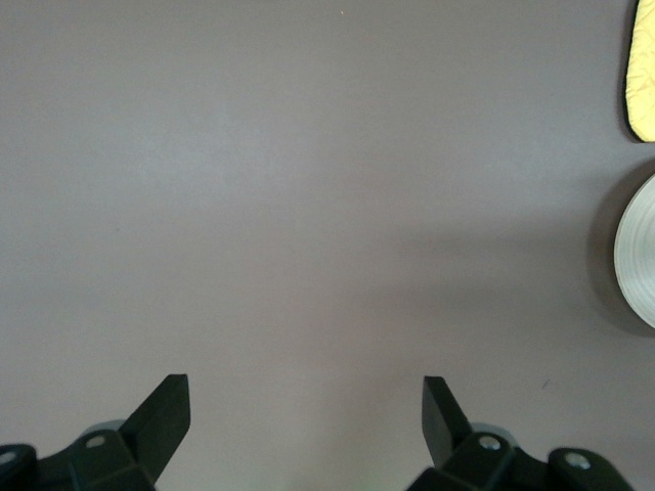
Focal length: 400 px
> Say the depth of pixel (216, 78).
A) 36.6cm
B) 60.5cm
B
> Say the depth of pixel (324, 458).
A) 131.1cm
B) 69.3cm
B
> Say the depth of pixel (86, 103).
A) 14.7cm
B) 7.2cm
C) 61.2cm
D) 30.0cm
C
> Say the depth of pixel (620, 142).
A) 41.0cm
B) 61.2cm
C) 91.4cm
B
